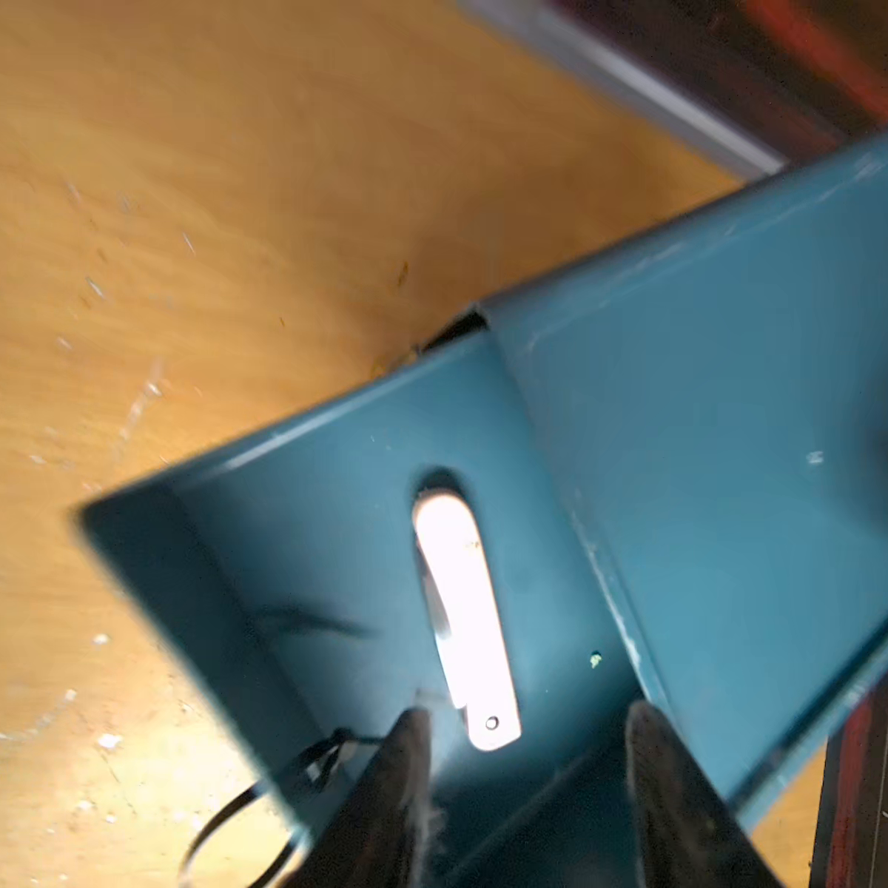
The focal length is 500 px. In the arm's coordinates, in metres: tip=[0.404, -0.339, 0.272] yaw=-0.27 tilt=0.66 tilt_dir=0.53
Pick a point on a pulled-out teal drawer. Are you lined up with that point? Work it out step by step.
Pulled-out teal drawer: at (332, 539)
Spot straight below the gripper: (388, 588)
Error right in the image: about -0.019 m
Error up in the image: about 0.019 m
Image right, in the arm's axes = (cos(yaw), sin(yaw)) = (cos(-0.27), sin(-0.27)) = (0.964, -0.267)
Image up, in the arm's axes = (-sin(yaw), cos(yaw)) = (0.267, 0.964)
Move = error right * image right + error up * image up = -0.019 * (0.964, -0.267) + 0.019 * (0.267, 0.964) = (-0.013, 0.023) m
New position = tip + move = (0.404, -0.339) + (-0.013, 0.023) = (0.391, -0.316) m
Length of the move = sqrt((-0.013)^2 + 0.023^2) = 0.026 m
Lined up (within 0.02 m)? 0.026 >= 0.02, so no
